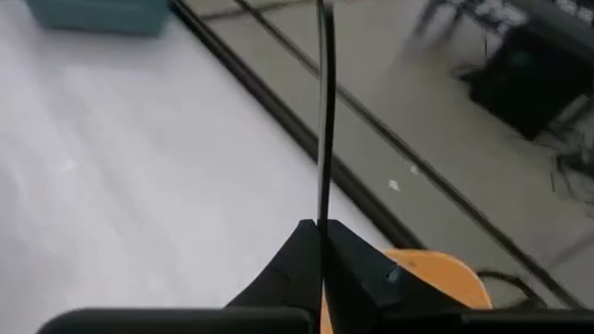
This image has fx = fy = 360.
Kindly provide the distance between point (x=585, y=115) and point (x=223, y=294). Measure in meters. 2.478 meters
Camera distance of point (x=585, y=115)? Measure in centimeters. 208.7 centimeters
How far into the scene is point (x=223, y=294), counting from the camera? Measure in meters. 0.324 meters
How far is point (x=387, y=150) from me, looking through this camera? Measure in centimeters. 183.8 centimeters
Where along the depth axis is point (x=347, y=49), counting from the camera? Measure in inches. 90.6 inches
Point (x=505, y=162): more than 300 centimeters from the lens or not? Nope
